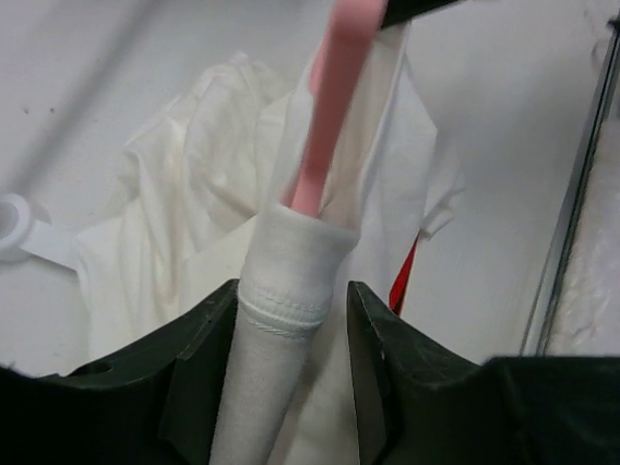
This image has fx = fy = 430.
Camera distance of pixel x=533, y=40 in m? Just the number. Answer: 0.435
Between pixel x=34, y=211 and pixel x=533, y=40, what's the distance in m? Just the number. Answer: 0.506
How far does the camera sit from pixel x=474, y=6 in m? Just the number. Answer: 0.452
